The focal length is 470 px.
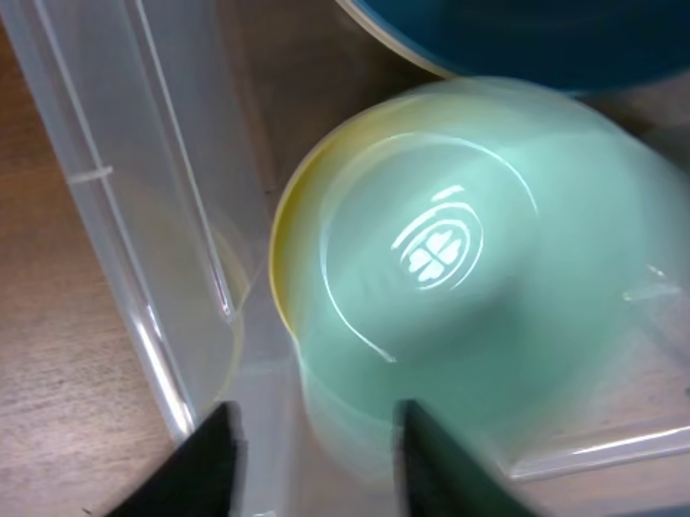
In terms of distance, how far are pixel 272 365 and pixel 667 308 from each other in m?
0.223

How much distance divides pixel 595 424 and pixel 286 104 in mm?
263

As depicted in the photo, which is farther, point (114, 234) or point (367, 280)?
point (114, 234)

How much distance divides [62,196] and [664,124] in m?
0.289

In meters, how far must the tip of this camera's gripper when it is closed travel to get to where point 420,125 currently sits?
0.105

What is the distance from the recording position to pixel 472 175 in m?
0.179

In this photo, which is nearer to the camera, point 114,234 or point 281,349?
point 114,234

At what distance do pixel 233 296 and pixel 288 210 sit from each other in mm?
90

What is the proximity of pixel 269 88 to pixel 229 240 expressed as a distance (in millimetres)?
75

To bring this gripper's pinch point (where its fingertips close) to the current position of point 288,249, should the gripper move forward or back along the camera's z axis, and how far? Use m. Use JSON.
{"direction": "forward", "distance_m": 0.080}

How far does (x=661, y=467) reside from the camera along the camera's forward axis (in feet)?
1.020

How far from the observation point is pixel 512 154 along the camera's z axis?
0.564ft

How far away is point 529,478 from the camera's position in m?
0.305

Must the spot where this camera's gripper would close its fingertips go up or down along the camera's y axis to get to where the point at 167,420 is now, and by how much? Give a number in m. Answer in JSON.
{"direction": "down", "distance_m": 0.060}

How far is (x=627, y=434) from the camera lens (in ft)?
0.979

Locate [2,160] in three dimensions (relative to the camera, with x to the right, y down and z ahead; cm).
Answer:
(-15.9, -4.6, 20.8)

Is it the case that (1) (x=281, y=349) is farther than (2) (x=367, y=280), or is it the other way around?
(1) (x=281, y=349)

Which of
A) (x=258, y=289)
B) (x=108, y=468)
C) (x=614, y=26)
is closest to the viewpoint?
(x=614, y=26)

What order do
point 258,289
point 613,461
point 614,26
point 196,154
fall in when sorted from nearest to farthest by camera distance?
point 614,26, point 196,154, point 258,289, point 613,461

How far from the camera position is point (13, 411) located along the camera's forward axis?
25.5 cm

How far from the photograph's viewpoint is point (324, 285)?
0.622 ft

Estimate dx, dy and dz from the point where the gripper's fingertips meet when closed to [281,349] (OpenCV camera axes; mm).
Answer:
(-29, 16, 157)

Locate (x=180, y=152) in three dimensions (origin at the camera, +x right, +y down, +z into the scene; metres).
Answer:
(-0.077, -0.049, 0.214)

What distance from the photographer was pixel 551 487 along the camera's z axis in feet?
1.018

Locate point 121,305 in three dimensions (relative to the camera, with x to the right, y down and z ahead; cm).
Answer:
(-11.7, 2.4, 23.8)

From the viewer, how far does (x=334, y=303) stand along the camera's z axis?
194 millimetres
